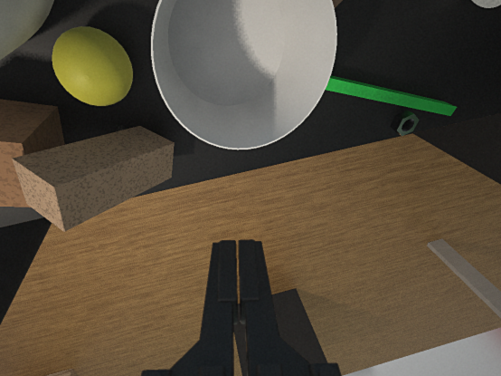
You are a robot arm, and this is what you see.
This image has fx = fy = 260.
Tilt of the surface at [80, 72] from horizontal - 10 degrees
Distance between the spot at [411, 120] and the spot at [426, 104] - 27 millimeters
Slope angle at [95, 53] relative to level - 37 degrees
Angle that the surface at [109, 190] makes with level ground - 47 degrees
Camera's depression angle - 52 degrees
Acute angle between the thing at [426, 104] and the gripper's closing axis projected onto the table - 14 degrees
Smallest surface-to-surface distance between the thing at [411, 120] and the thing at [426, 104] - 7 millimeters
